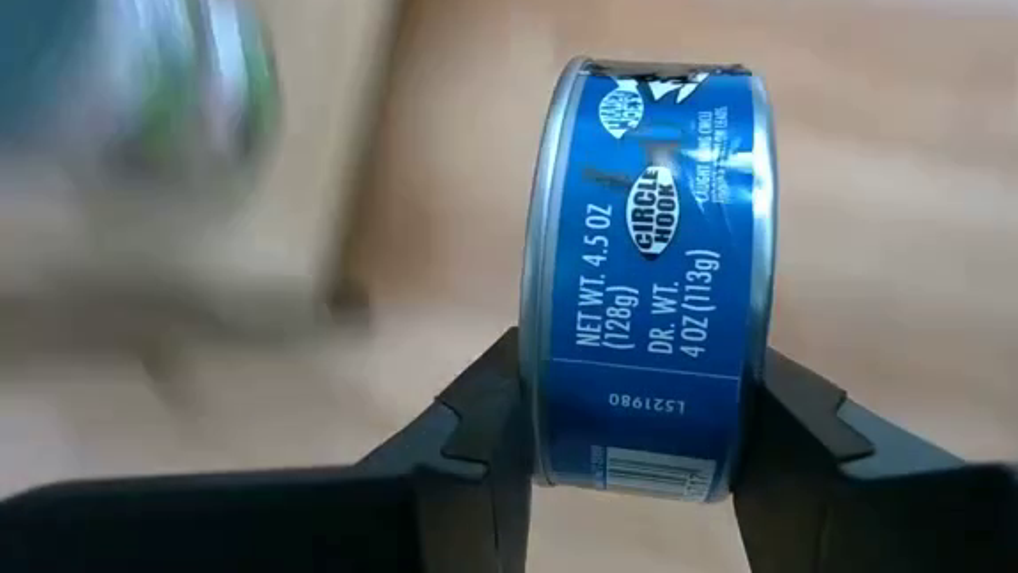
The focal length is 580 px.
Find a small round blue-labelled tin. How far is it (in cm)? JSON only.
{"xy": [651, 215], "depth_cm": 7.7}
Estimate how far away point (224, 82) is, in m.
0.185
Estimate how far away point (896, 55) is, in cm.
20.8
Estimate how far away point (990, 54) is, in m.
0.200
